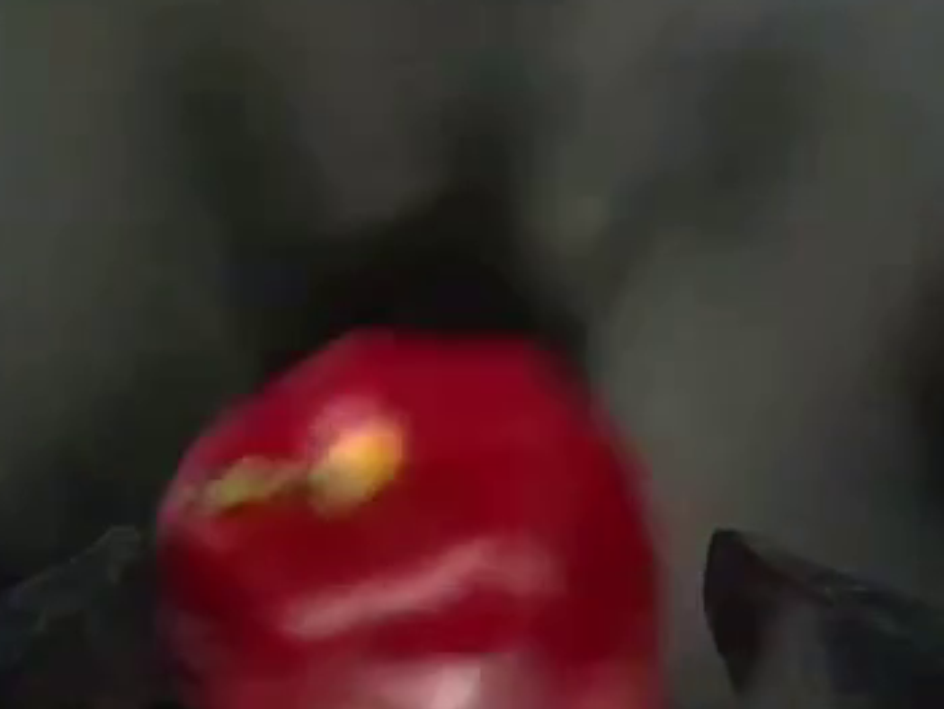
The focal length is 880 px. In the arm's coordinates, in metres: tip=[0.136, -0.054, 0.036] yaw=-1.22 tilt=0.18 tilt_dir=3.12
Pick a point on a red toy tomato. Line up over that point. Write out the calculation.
Red toy tomato: pixel (408, 540)
Where the gripper would land: (439, 565)
Offset right in the picture: about -0.003 m
Offset up in the picture: about 0.002 m
Picture right, in the arm's axes = (cos(yaw), sin(yaw)) = (cos(-1.22), sin(-1.22)) = (0.344, -0.939)
Picture up, in the arm's axes = (-sin(yaw), cos(yaw)) = (0.939, 0.344)
Move = offset right * picture right + offset up * picture up = -0.003 * (0.344, -0.939) + 0.002 * (0.939, 0.344) = (0.001, 0.004) m
New position = tip + move = (0.136, -0.054) + (0.001, 0.004) = (0.137, -0.050) m
Distance to move = sqrt(0.001^2 + 0.004^2) = 0.004 m
Already lined up (within 0.02 m)? 0.004 < 0.02, so yes
